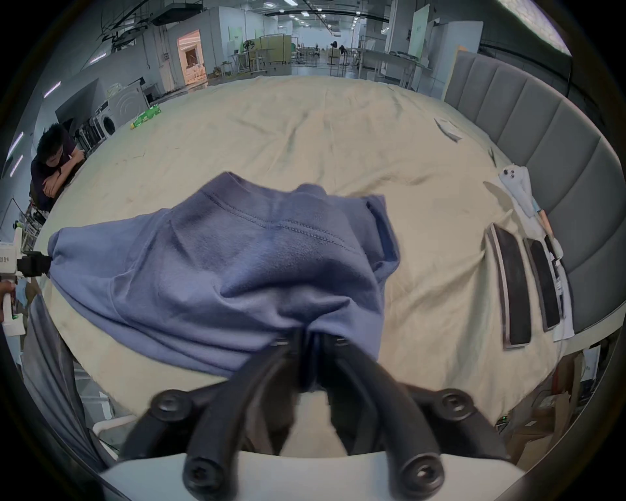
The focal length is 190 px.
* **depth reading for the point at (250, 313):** 0.099 m.
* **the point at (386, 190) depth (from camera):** 0.193 m.
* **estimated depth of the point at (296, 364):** 0.076 m.
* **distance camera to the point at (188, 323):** 0.102 m.
